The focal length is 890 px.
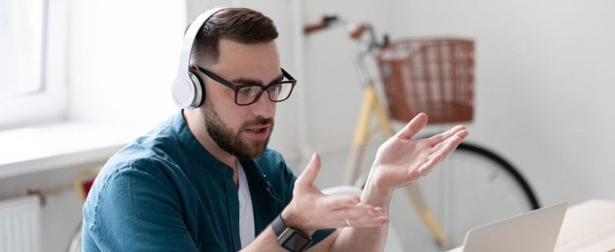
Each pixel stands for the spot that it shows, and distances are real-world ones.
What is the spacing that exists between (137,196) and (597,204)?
1.22 meters

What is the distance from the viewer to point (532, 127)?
3432 mm

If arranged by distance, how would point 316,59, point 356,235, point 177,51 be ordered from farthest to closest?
point 316,59 > point 177,51 > point 356,235

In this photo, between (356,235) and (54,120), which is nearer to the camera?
(356,235)

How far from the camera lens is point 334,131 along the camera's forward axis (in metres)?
3.48

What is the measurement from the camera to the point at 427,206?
139 inches

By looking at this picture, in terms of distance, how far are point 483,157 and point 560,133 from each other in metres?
0.33

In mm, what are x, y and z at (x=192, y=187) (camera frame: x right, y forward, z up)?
(-207, 1596, -111)

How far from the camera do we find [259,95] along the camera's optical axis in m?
1.61

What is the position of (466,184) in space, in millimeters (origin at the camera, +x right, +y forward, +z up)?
(650, 3623, -239)

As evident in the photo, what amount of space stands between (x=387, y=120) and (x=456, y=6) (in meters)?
0.66

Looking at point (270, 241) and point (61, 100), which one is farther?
point (61, 100)

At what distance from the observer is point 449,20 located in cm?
357

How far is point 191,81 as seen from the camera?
1.61 meters

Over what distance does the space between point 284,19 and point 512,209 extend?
1.23 meters

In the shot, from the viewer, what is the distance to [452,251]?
5.90 ft

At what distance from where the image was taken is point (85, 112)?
3.09m

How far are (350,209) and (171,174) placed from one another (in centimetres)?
39

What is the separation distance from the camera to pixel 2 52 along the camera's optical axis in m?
2.90

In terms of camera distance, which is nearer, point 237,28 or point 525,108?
point 237,28

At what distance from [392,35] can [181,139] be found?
2.18 m

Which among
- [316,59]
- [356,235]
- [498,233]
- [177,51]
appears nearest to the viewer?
[498,233]

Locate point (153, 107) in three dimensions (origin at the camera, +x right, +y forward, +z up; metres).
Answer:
(-0.50, 2.86, 0.06)
